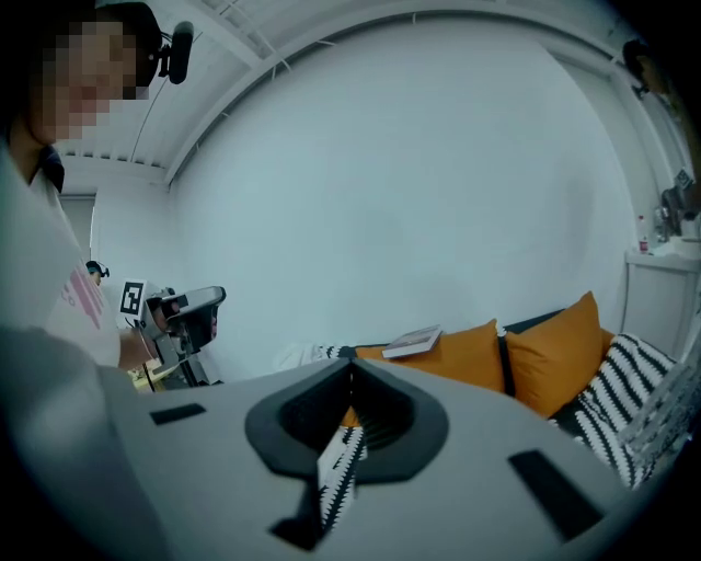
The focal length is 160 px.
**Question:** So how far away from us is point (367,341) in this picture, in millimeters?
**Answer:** Approximately 724 millimeters.

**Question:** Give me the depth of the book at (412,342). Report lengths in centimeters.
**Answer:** Its depth is about 47.1 centimeters.

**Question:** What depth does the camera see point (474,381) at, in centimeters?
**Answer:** It's roughly 39.2 centimeters from the lens.

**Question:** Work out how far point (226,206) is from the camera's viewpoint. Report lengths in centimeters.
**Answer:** Its depth is about 92.4 centimeters.

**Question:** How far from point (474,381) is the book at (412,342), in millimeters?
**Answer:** About 246 millimeters, straight-line.

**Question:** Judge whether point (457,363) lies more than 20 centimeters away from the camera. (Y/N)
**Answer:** Y

